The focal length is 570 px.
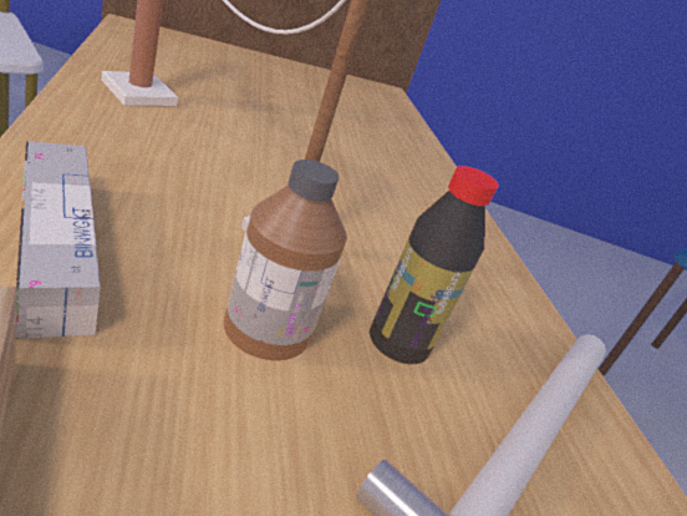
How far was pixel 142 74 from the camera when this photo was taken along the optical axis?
2.186 feet

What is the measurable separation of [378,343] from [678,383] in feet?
6.140

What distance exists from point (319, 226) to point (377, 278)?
0.179 m

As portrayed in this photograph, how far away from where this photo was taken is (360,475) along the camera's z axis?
343mm

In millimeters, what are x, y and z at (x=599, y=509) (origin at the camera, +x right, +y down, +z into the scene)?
(164, 160, 379)

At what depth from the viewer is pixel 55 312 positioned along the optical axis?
1.121 ft

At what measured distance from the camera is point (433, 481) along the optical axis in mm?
356

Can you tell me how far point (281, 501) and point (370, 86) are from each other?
2.794 feet

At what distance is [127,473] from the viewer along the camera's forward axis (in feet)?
0.980

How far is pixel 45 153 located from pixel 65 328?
0.553 ft

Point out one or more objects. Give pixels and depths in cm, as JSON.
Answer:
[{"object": "hammer", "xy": [488, 495], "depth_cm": 32.8}, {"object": "box", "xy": [56, 244], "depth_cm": 36.0}, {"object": "bottle", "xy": [286, 266], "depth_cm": 35.1}]

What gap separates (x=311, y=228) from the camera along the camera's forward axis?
1.140 feet

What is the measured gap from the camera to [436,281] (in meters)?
0.393

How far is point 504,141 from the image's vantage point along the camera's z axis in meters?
2.569

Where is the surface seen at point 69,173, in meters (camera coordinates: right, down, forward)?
(-0.212, -0.065, 0.430)
